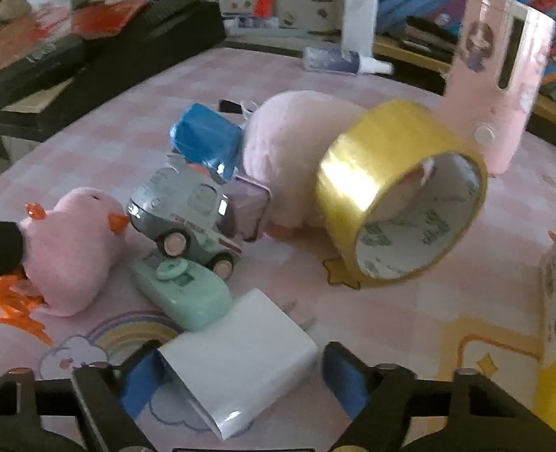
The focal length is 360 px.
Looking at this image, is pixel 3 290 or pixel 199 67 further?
pixel 199 67

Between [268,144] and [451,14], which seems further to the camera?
[451,14]

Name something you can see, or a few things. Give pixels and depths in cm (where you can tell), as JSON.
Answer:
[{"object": "yellow tape roll", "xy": [397, 191]}, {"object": "chick", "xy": [74, 250], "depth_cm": 15.1}, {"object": "tall pink box", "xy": [500, 78], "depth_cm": 24.4}, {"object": "mint green gadget", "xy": [186, 289], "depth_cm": 13.7}, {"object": "big pink plush", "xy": [294, 132], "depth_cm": 18.8}, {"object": "grey toy car", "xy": [186, 216], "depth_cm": 15.7}]

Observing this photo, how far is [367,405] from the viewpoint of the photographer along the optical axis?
2.84 inches

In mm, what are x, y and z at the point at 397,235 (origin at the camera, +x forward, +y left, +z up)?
(218, -74, -4)

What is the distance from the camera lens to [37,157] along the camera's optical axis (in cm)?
28.2

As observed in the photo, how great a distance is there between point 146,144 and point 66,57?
22.8 cm

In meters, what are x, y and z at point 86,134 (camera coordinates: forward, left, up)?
(0.312, 0.181, 0.093)

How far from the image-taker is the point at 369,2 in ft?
1.37

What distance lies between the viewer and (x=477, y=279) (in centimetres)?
20.9

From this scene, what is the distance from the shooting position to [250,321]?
0.13 metres

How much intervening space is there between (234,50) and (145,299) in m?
0.46

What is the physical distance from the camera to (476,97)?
10.63 inches

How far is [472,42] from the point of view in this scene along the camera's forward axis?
0.829 ft

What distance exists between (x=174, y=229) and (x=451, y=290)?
0.16 m

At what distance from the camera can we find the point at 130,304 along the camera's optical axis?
0.18 metres

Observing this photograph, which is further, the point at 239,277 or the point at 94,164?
the point at 94,164

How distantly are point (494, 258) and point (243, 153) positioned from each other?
7.22 inches
